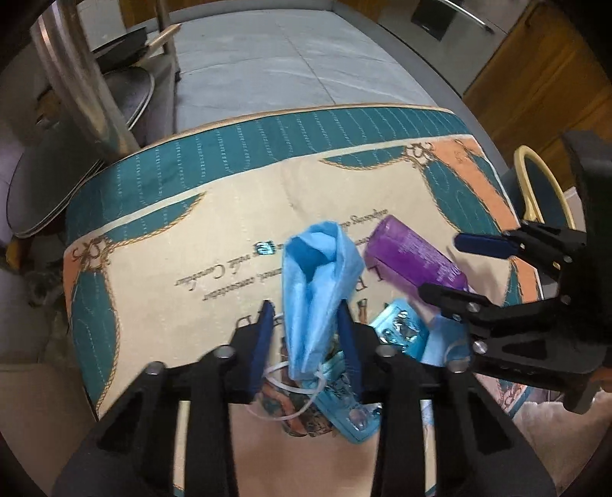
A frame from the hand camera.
Operator: Depth to the spot at (242, 438), please.
A: 5 inches
B: 7 inches
Robot: A: 5 inches
Operator: What's the front-to-back distance from the spot at (140, 258) to the spot at (396, 80), relative to the camera?
A: 42 inches
B: 20 inches
Robot: B: 20 inches
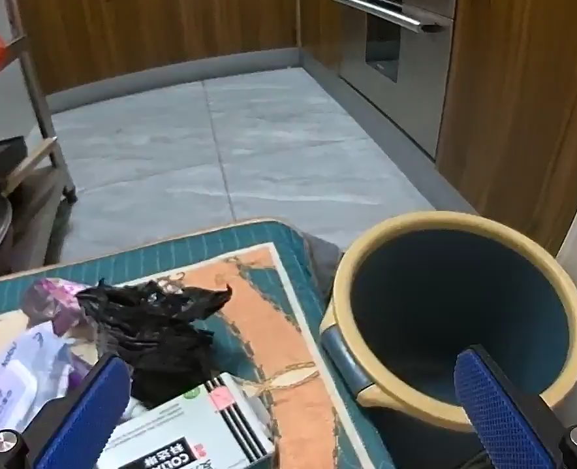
Operator: Depth to the spot at (232, 31), please.
A: 60 inches
B: 33 inches
C: 107 inches
Robot: A: 60 inches
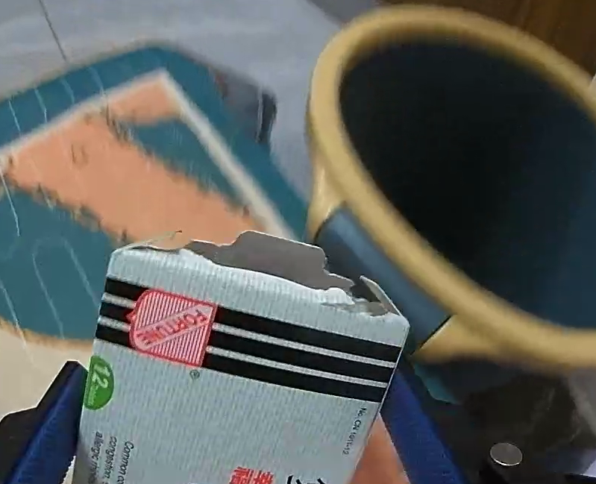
Operator: Depth to the spot at (397, 37), please.
A: 11 inches
B: 76 inches
C: 21 inches
D: 40 inches
Robot: A: 11 inches
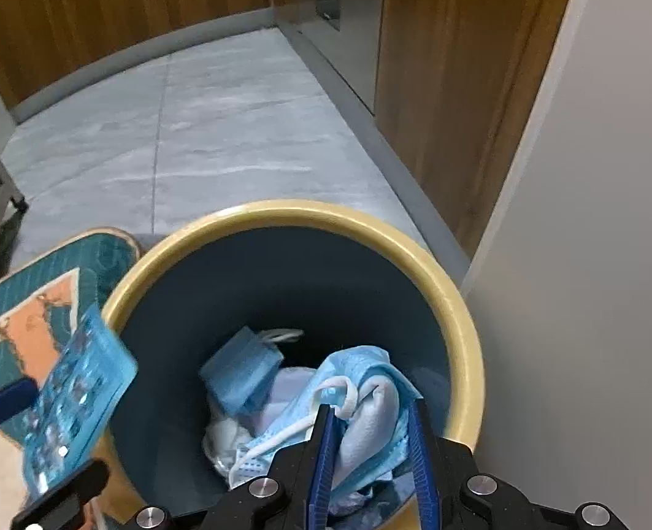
Operator: Depth to the spot at (306, 44), please.
A: 18 inches
B: 38 inches
Robot: B: 38 inches
